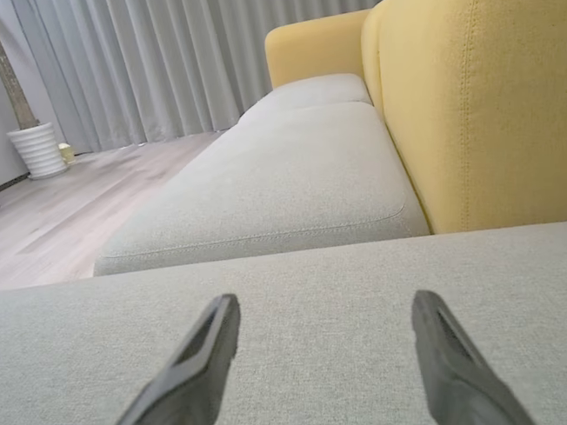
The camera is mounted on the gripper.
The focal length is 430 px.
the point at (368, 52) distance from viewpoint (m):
2.0
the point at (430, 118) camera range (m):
0.6
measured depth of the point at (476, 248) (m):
0.4
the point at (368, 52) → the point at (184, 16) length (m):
2.2
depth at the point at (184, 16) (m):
3.7
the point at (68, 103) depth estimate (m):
4.1
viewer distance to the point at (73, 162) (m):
3.9
